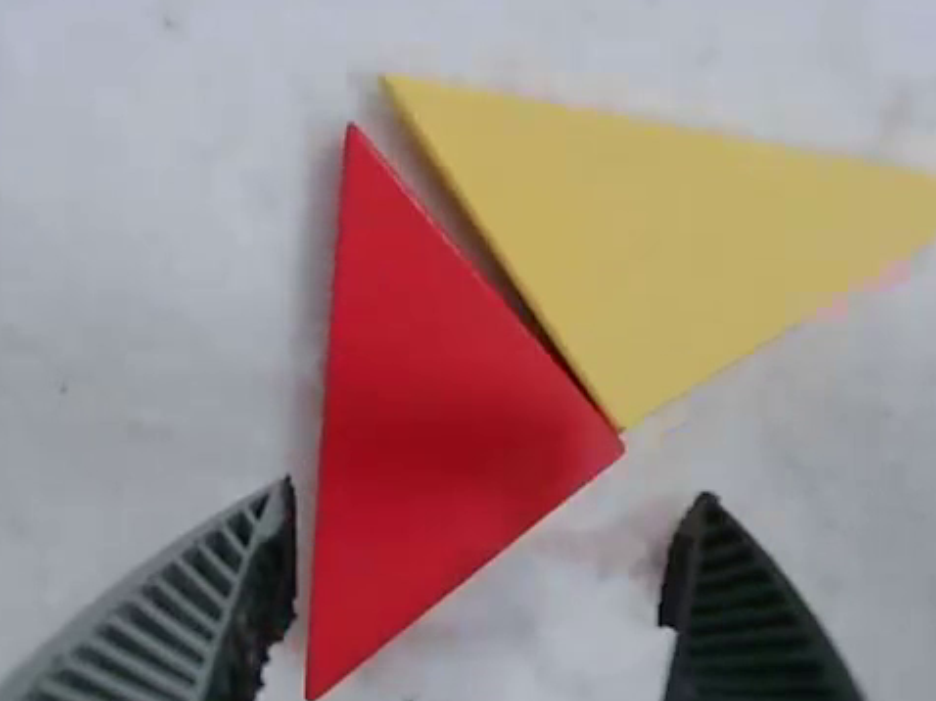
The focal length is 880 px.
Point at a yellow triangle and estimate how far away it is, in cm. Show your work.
Pixel: (660, 228)
Edge pixels: (626, 427), (681, 127)
Size in pixels = √((681 − 626)² + (427 − 127)²) = 305 px
Physical size ≈ 4.5 cm
Distance = focal length × physical size ÷ size in pixels = 880 × 4.5 ÷ 305 = 13.0 cm
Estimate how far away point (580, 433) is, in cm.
13.6
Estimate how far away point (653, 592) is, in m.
0.151
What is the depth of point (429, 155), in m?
0.136
